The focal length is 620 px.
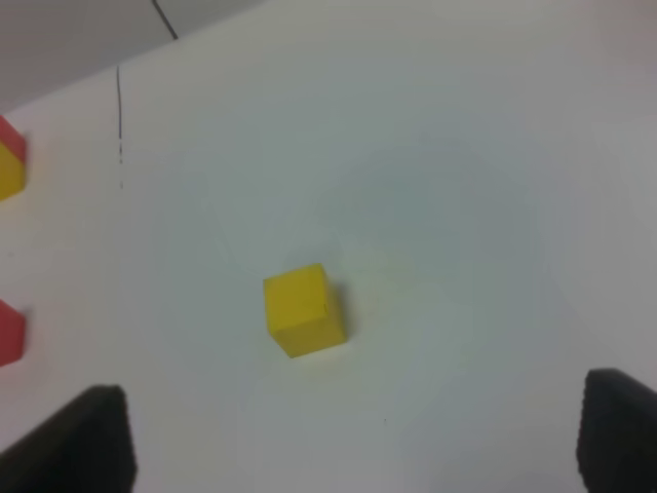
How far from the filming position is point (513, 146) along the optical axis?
1.602 ft

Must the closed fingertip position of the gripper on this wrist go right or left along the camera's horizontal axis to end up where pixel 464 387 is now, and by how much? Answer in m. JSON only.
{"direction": "right", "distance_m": 0.080}

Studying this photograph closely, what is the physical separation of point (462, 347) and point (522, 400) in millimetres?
48

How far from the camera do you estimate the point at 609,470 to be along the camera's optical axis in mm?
108

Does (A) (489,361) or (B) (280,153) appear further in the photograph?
(B) (280,153)

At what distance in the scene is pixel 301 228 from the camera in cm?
49.3

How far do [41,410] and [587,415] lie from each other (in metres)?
0.427

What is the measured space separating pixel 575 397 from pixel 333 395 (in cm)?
14.5

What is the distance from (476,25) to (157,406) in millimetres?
443

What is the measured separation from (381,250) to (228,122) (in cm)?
22.8

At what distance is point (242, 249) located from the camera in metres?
0.496

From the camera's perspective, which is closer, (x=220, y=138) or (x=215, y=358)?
(x=215, y=358)

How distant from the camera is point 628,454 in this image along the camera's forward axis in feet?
0.332

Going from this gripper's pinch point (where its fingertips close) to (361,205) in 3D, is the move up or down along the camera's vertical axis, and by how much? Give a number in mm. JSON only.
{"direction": "up", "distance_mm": 66}

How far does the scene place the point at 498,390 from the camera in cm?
37.6

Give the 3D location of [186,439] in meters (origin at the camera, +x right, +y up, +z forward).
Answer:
(-0.092, -0.123, 0.408)

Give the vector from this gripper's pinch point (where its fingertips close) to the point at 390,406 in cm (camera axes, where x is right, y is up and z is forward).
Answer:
(3.5, -6.6, 26.7)

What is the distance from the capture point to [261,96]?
24.01 inches

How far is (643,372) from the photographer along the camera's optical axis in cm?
36.2

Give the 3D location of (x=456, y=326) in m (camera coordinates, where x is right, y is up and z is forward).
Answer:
(0.086, -0.050, 0.408)

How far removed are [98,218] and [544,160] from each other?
38.3 centimetres

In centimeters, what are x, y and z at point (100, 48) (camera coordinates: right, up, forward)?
(-24.9, 22.2, 68.8)

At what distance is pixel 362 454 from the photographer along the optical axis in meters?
0.373

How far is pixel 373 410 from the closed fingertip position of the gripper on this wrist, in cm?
27.8

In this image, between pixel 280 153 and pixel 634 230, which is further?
pixel 280 153
